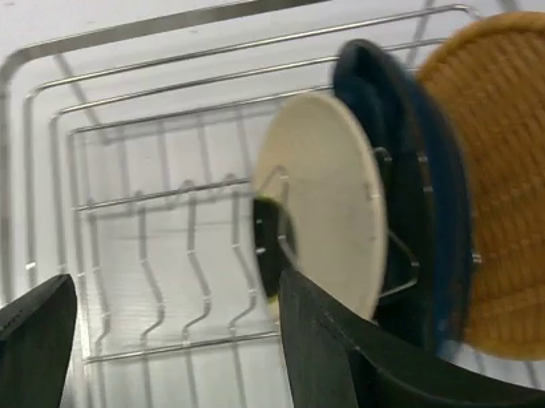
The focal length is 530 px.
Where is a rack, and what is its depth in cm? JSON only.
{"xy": [126, 192], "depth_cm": 40.7}
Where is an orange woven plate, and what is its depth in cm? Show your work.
Pixel: (525, 83)
Edges: (518, 12), (518, 358)
Size in pixels = 358 − 12 = 346 px
Real size ≈ 16.8 cm
Depth = focal length × real size ÷ size in pixels = 530 × 16.8 ÷ 346 = 25.7 cm
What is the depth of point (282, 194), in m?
0.313
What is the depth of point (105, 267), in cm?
39.2
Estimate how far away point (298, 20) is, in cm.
43.0
